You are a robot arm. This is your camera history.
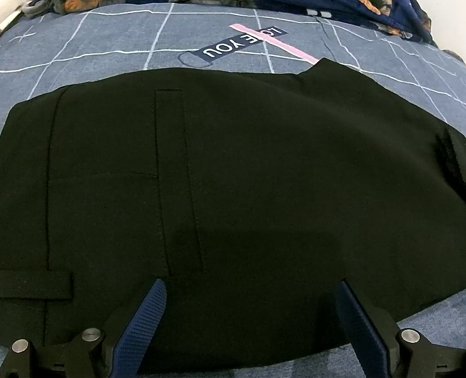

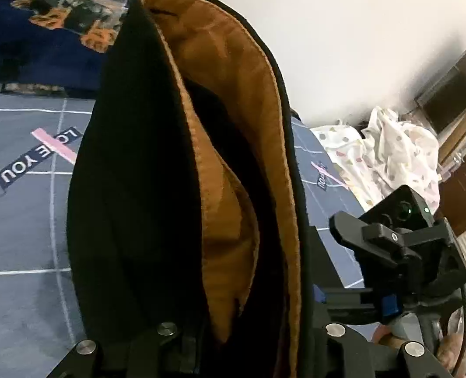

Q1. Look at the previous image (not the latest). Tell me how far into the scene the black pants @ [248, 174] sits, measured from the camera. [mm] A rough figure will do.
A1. Estimated at 150 millimeters.

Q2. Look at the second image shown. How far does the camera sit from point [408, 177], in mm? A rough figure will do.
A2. Somewhere near 972 millimeters.

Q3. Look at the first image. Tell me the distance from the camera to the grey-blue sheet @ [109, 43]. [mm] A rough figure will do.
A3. About 259 millimeters from the camera.

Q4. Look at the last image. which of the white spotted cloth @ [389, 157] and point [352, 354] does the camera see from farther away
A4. Probably the white spotted cloth @ [389, 157].

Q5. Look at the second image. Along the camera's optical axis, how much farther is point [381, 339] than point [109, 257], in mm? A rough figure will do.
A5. By about 46 millimeters.

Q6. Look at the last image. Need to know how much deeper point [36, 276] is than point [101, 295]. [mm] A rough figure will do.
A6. Point [36, 276] is farther by 82 millimeters.

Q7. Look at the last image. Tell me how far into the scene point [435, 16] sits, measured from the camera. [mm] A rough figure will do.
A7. It's about 753 millimeters away.

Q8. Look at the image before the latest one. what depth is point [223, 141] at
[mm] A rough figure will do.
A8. 157 millimeters.

